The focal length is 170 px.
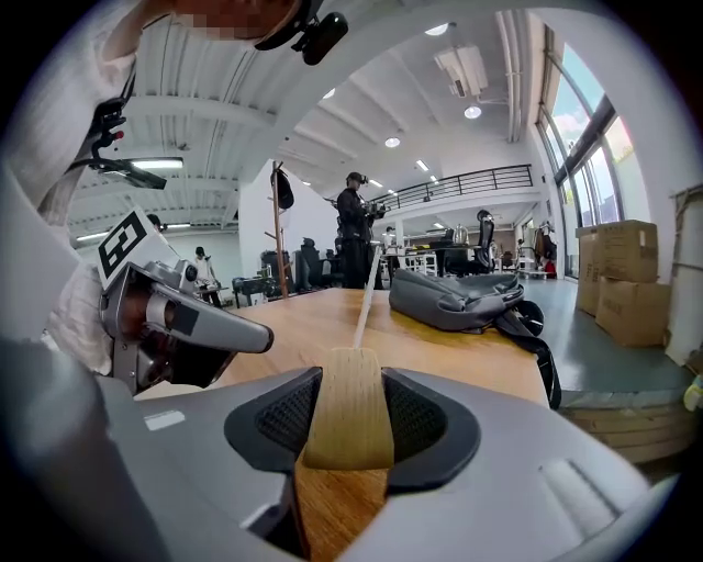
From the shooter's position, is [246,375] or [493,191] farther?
[493,191]

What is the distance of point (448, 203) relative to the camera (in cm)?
462.9

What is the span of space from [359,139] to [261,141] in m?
3.822

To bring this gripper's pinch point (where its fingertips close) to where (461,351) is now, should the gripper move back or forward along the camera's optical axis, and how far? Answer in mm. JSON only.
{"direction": "forward", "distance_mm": 133}

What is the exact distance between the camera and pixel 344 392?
0.086 meters

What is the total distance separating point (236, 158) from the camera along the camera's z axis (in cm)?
203.0

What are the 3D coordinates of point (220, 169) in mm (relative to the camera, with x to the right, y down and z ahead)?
(-2357, -2097, 2161)

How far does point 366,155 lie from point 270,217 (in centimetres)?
416.9

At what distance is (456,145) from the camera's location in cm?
378.0

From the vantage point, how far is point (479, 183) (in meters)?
3.872

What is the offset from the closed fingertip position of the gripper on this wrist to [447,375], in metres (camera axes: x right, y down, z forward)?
(0.139, 0.071, 0.086)

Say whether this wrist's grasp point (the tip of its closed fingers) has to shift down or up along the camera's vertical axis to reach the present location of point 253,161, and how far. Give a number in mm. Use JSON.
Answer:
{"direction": "up", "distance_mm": 2049}

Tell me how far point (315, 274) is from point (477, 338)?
2778mm

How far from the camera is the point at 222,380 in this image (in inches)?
8.05

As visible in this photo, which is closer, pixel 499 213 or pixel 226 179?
pixel 226 179

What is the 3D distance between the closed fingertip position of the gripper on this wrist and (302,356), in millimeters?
211

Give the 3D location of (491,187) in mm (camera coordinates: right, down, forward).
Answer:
(4194, -2955, 3651)

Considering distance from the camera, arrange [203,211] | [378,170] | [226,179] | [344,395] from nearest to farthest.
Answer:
[344,395] → [226,179] → [203,211] → [378,170]

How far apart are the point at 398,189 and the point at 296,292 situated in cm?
535.2

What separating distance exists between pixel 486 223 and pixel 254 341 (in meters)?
2.394

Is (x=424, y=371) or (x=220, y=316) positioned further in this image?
(x=424, y=371)

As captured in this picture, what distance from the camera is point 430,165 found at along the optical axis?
15.064 ft

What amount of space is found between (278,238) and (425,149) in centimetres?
591.6

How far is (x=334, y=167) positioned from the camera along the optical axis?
16.945ft

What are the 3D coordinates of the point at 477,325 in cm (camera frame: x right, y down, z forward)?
(25.9, 8.2, 28.9)

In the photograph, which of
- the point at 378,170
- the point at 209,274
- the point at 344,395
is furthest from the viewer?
the point at 378,170

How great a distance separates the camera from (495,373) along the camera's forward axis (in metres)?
0.169
